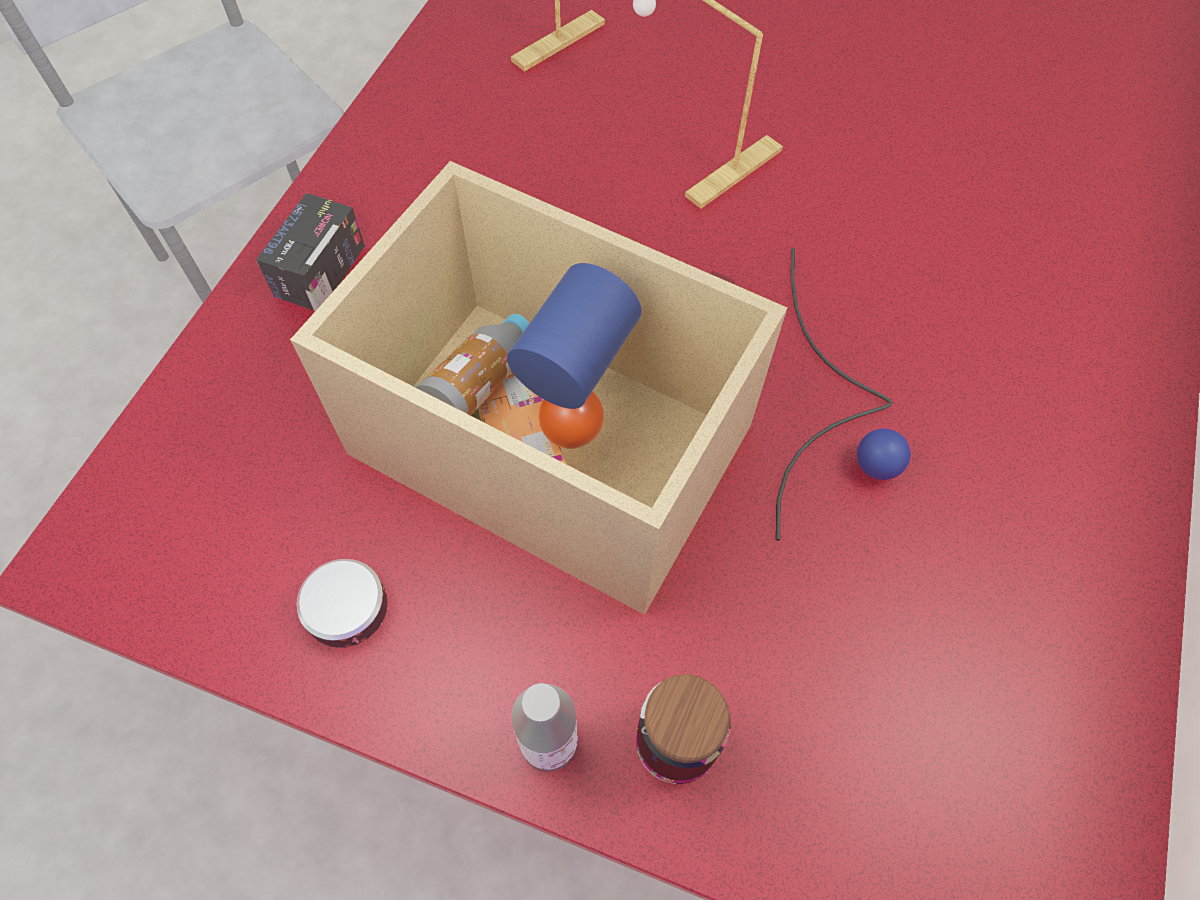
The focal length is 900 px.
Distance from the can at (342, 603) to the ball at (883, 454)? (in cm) ~58.2 cm.
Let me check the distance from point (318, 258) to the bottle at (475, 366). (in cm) ~30.2 cm.
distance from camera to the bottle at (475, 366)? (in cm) ~90.0 cm.
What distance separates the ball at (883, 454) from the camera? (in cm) ~96.3 cm.
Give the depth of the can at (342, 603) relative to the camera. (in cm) ~89.6 cm.
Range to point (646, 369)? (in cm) ~103.1 cm.
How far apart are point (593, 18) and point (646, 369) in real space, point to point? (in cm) ~65.6 cm.
